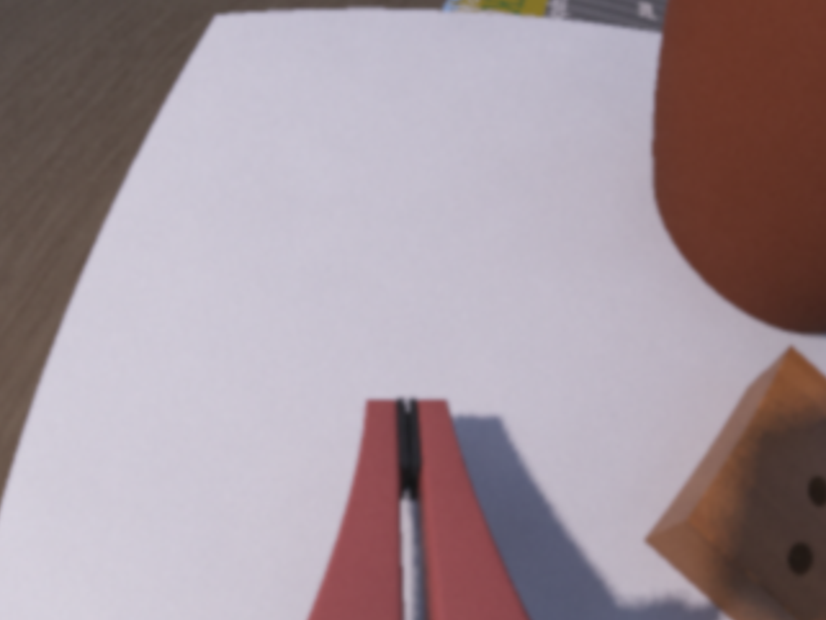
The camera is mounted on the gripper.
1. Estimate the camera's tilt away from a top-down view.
32°.
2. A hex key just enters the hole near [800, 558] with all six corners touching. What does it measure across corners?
8 mm.
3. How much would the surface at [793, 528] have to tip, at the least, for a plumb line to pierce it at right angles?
1°.
